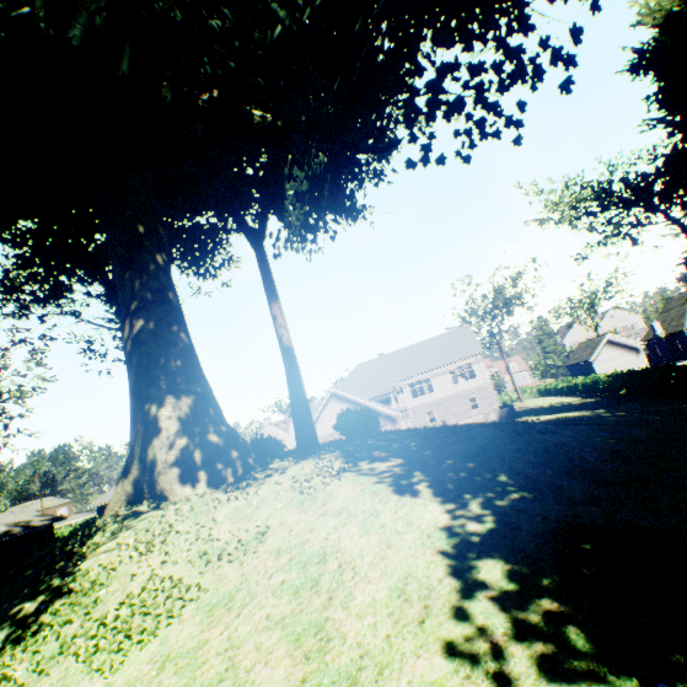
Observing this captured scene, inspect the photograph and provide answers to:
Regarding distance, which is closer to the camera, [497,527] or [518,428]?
[497,527]

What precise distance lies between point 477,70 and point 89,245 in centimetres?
1961

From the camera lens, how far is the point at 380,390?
130ft

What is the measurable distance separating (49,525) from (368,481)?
3977cm

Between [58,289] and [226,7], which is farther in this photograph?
[58,289]

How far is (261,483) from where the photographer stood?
30.0 ft

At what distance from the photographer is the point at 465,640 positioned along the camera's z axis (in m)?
3.61

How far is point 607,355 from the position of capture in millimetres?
46570

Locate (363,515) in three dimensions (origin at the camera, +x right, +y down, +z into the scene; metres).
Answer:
(0.34, 3.02, 6.71)

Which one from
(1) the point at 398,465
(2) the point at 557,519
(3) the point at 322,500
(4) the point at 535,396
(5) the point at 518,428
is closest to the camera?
(2) the point at 557,519

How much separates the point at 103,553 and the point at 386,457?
657cm

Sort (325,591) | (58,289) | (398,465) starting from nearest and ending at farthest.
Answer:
(325,591)
(398,465)
(58,289)

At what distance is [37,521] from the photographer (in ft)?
109

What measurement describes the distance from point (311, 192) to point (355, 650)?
13.9 m

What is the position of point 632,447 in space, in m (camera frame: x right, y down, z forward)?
(5.98, 2.19, 8.15)

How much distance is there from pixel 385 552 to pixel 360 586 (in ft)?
2.57

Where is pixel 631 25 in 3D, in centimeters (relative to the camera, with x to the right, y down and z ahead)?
(1778, -1958, 2580)

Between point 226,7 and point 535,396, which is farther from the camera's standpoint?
point 535,396

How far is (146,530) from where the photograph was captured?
8319 millimetres

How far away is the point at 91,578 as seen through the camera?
708 cm

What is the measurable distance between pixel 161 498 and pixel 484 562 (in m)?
8.52

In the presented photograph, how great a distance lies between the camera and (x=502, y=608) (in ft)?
13.0

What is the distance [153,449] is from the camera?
1024 centimetres
